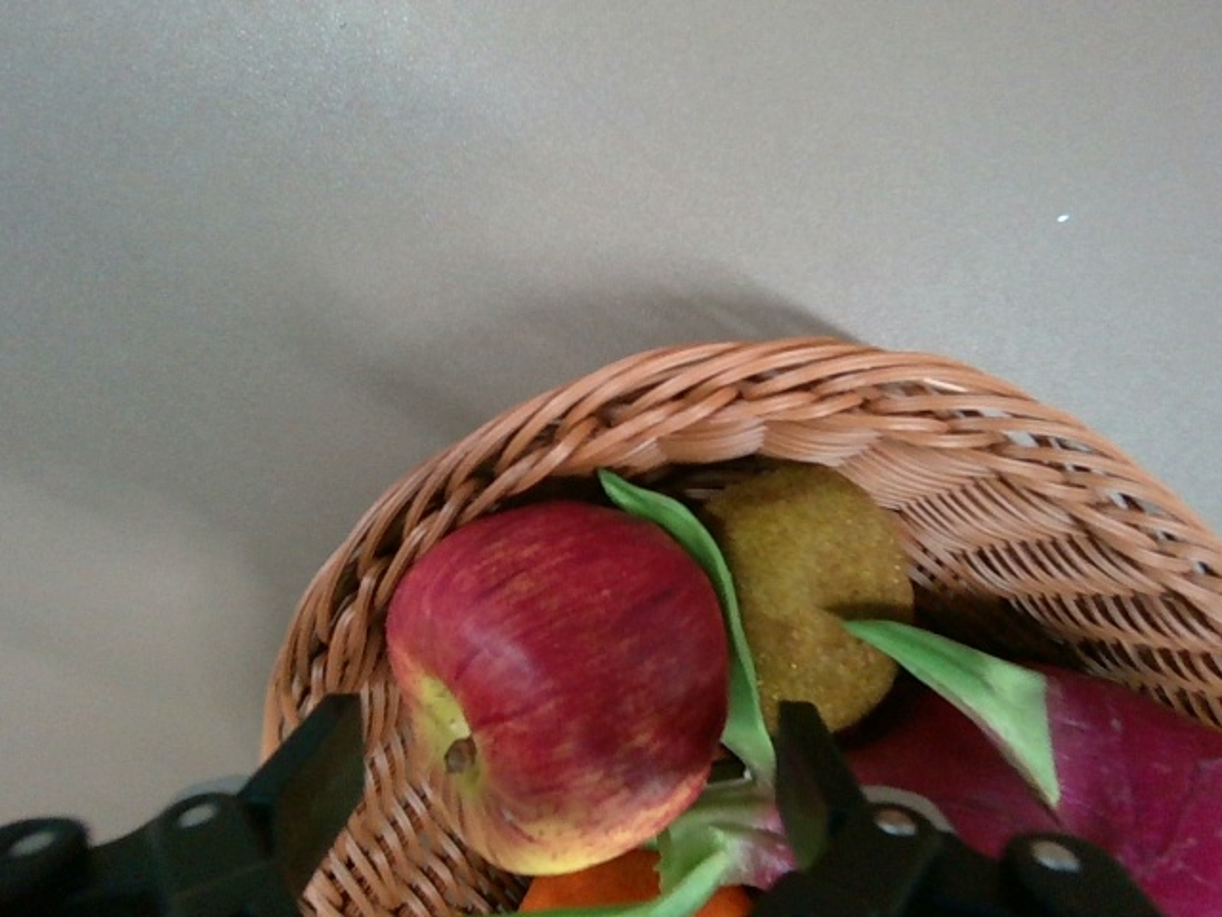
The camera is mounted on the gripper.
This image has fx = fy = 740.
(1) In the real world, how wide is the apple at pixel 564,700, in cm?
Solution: I'd estimate 6.5cm.
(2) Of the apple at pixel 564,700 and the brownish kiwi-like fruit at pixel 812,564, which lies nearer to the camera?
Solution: The apple, by the look of it.
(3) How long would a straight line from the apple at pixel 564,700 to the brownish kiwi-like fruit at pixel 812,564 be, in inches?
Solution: About 2.8in, straight-line.
